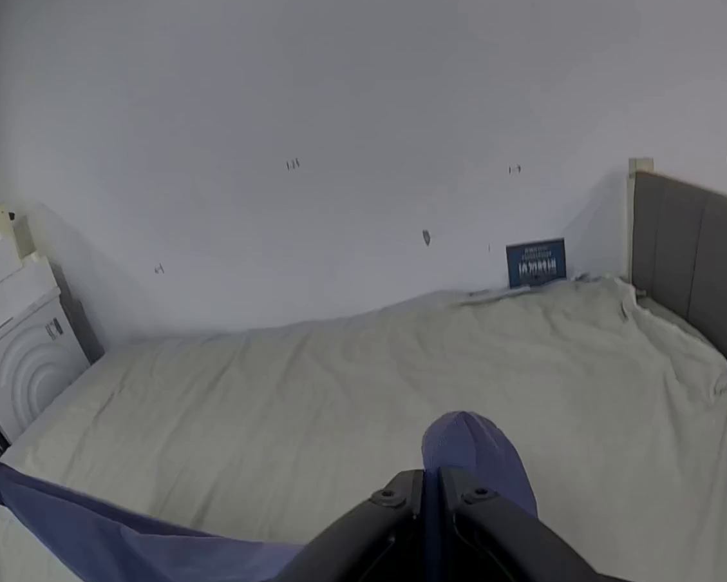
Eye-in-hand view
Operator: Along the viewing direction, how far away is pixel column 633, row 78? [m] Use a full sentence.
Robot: Pixel column 633, row 78 sits 0.706 m from the camera.
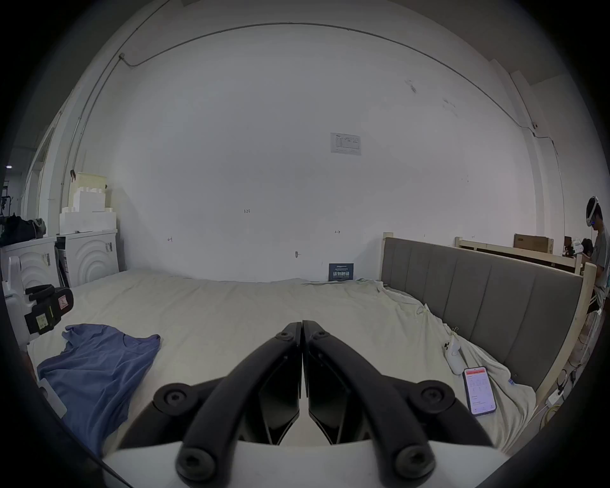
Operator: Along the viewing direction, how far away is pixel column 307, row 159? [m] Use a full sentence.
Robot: Pixel column 307, row 159 sits 1.133 m from the camera.
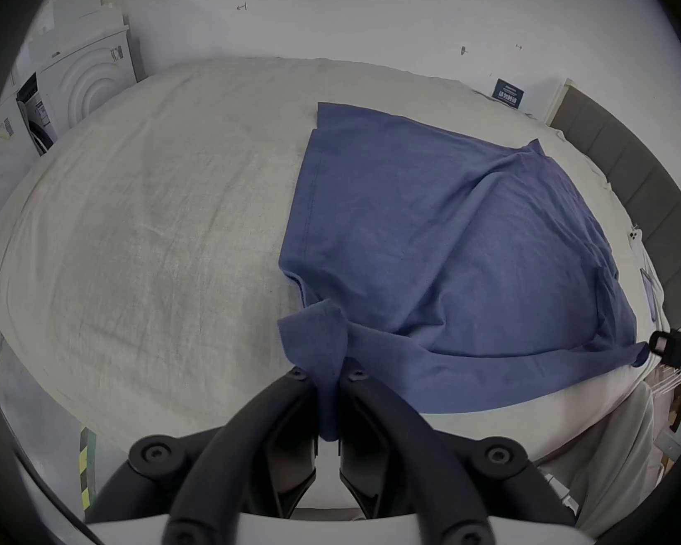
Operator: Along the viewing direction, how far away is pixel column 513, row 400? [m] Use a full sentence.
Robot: Pixel column 513, row 400 sits 0.150 m from the camera.
